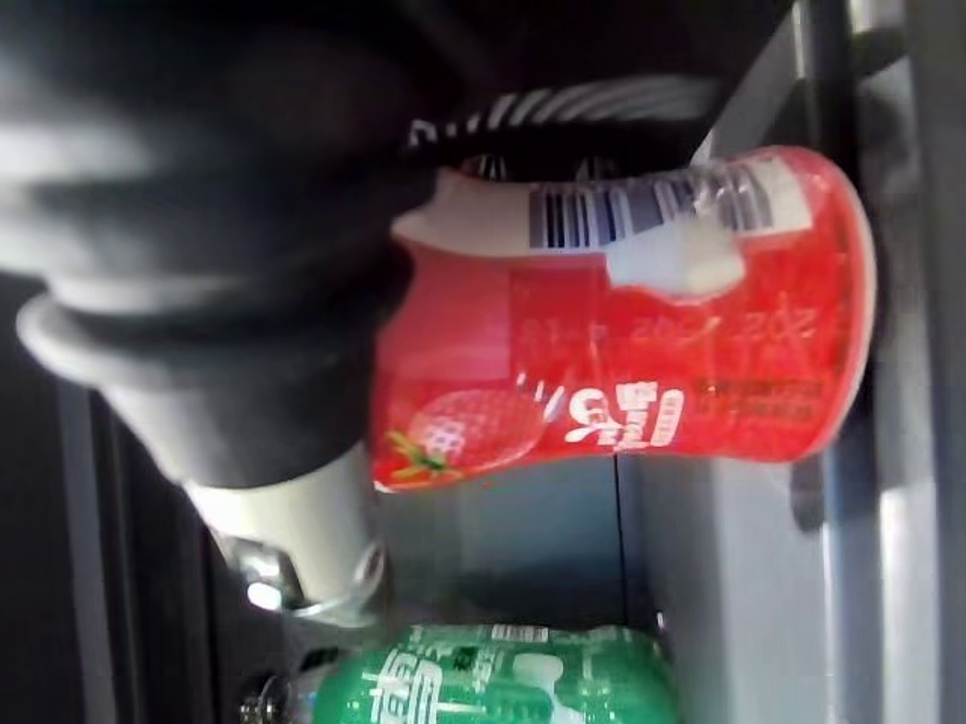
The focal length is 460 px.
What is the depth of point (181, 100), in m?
0.042
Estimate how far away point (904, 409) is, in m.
0.091
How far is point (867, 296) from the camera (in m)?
0.085
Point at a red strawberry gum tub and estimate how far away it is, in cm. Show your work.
Location: (682, 312)
Opposite edges: (611, 183), (630, 450)
Apparent span = √((630 - 611)² + (450 - 183)²) = 268 px
Actual span ≈ 5.4 cm
Depth = focal length · actual span / apparent span = 460 · 5.4 / 268 = 9.3 cm
